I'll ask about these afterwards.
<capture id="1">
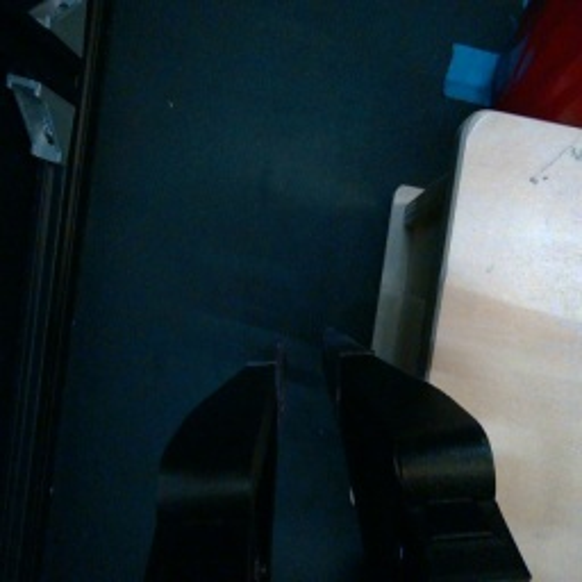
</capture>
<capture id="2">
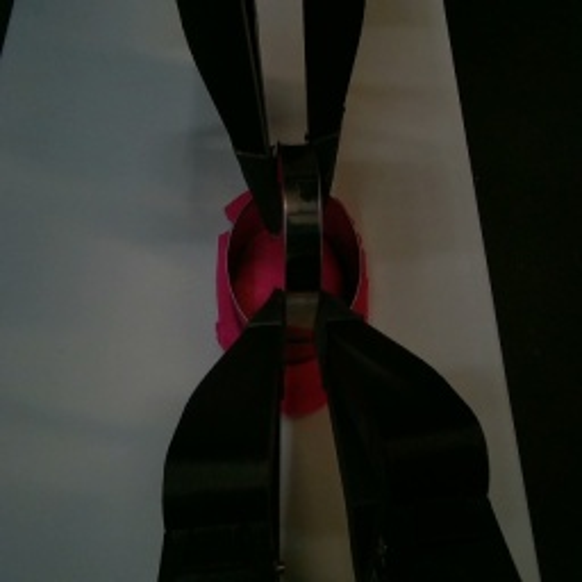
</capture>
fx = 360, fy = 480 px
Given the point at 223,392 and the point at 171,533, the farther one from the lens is the point at 223,392.
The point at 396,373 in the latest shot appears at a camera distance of 9 cm.
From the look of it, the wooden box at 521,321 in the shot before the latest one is 12 cm from the camera.
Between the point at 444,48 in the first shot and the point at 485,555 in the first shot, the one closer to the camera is the point at 485,555 in the first shot.
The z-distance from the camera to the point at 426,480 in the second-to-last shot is 7 cm.
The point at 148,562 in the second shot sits 12 cm from the camera.
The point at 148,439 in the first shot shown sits 24 cm from the camera.
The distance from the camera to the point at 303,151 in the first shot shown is 23 cm.
